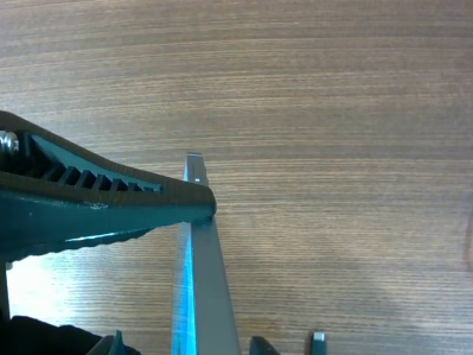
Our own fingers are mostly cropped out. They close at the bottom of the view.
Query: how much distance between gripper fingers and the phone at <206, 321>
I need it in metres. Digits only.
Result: 0.029
